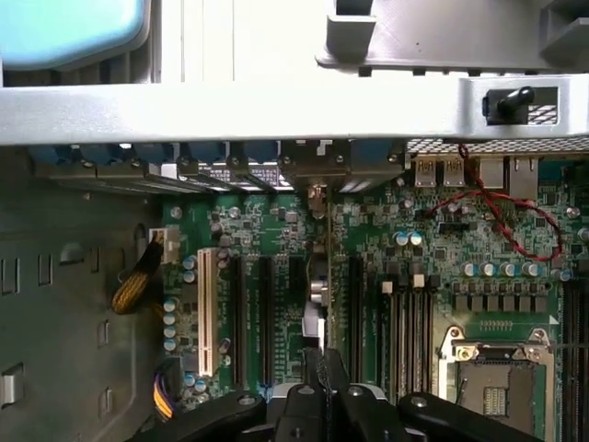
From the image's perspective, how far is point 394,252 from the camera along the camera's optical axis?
0.815 feet

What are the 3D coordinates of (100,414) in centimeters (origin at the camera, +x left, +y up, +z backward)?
(10.6, -10.4, -19.7)

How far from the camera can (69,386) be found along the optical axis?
0.172 m

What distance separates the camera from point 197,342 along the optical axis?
0.258 meters

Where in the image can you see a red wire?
(502, 216)

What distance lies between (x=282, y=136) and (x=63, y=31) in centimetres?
23.1

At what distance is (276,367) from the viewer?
255 mm

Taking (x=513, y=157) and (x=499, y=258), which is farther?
(x=499, y=258)

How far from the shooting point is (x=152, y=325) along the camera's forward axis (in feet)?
0.832

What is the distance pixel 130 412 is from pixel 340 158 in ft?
0.678

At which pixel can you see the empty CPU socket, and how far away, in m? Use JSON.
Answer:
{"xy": [497, 382], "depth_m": 0.244}

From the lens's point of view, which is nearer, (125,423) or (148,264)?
(148,264)

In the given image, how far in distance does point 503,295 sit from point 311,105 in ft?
0.694

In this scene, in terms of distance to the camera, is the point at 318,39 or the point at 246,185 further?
the point at 318,39

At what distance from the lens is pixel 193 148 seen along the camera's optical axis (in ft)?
0.430

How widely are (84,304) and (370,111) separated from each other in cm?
17.0

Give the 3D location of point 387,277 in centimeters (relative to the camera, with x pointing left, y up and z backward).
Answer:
(-6.5, -3.6, -24.9)

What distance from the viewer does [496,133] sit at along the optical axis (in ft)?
0.323

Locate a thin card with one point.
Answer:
(329, 276)

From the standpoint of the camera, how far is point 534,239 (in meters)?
0.243
